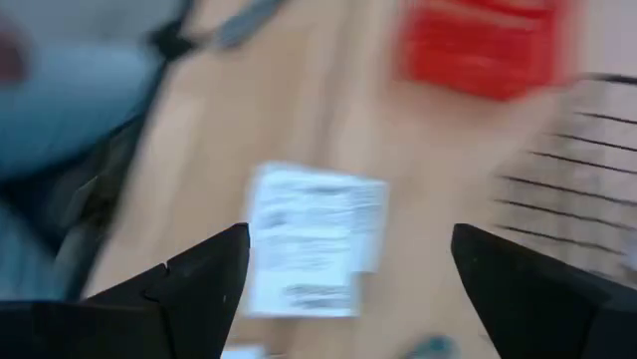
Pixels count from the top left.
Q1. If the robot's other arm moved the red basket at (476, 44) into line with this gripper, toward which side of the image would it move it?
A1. left

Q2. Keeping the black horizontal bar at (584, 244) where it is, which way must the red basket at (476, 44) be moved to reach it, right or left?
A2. right

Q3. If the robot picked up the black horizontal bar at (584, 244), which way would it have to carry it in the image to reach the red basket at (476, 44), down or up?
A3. up

